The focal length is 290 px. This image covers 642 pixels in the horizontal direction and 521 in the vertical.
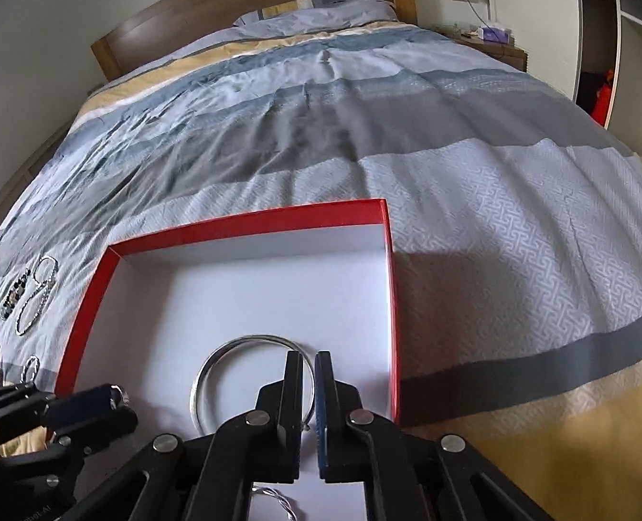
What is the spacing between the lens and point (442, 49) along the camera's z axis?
504 millimetres

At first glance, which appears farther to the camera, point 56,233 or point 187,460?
point 56,233

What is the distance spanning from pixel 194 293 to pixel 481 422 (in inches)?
7.15

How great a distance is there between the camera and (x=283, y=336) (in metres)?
0.152

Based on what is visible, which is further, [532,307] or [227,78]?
[227,78]

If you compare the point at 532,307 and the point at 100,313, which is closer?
the point at 532,307

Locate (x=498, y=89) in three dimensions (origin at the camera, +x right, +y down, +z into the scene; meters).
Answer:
(0.248, -0.243, 0.304)

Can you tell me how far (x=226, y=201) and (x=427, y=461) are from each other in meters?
0.229

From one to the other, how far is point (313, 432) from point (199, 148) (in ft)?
1.127

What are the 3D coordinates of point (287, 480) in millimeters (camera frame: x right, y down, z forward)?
(-8, 57, 61)

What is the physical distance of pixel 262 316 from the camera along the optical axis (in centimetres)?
16.3

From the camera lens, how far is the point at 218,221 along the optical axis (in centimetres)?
16.5

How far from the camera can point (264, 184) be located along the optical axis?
0.239 meters

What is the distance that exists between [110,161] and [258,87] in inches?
12.77

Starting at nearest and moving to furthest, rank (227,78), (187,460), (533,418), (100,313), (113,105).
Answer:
(187,460), (533,418), (100,313), (227,78), (113,105)

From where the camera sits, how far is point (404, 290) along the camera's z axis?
0.152 meters

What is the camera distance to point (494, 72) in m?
0.355

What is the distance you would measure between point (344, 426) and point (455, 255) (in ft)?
0.395

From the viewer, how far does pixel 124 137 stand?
21.22 inches

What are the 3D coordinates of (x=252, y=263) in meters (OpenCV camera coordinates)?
(-0.043, 0.002, 0.185)

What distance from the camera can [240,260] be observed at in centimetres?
18.7

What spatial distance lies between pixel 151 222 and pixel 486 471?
30.5 centimetres

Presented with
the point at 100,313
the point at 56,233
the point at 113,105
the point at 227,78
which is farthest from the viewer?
the point at 113,105
